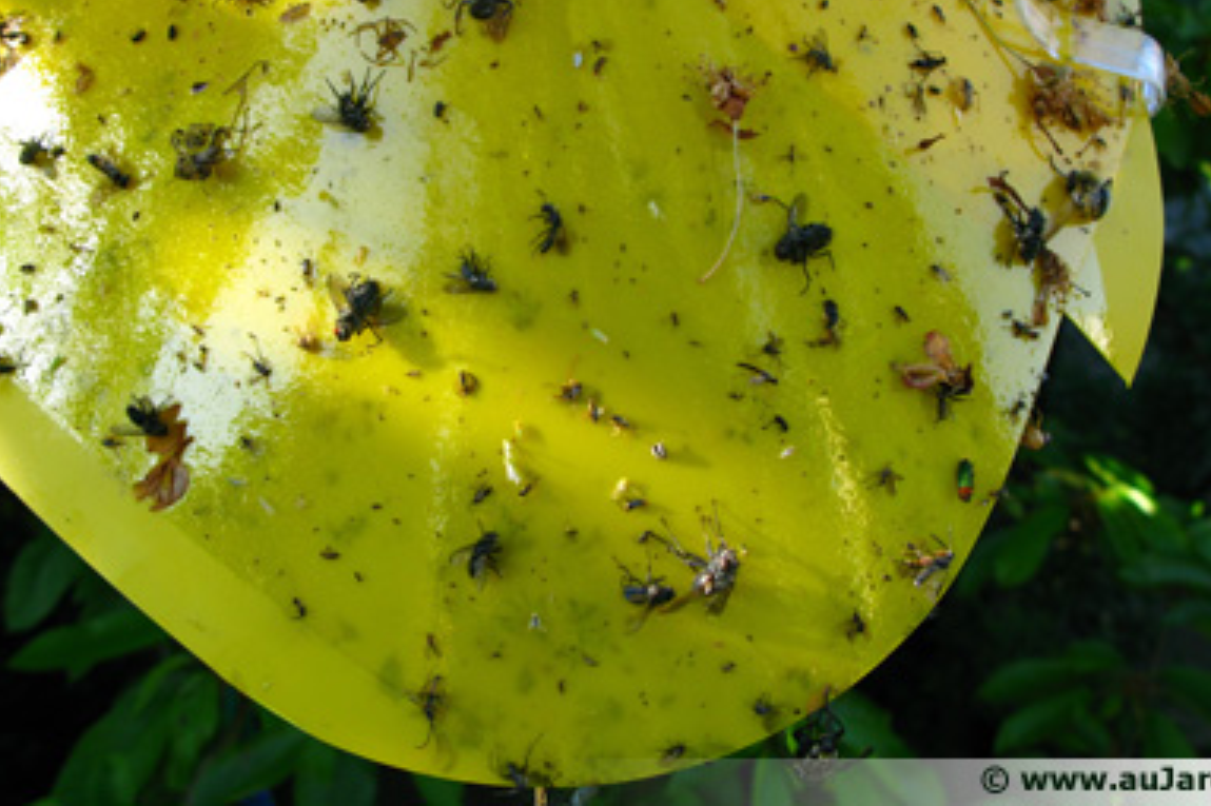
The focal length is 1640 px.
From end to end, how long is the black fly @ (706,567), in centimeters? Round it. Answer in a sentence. The actual length of the black fly @ (706,567) is close to 1 cm.
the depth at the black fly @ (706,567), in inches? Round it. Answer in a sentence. The black fly @ (706,567) is at a depth of 8 in.
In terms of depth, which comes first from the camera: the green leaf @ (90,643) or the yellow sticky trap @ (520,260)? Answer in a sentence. Of the green leaf @ (90,643) and the yellow sticky trap @ (520,260), the one in front from the camera's view is the yellow sticky trap.
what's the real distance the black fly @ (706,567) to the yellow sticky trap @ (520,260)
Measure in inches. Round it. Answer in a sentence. The real-world distance between the black fly @ (706,567) and the yellow sticky trap @ (520,260) is approximately 2 in.
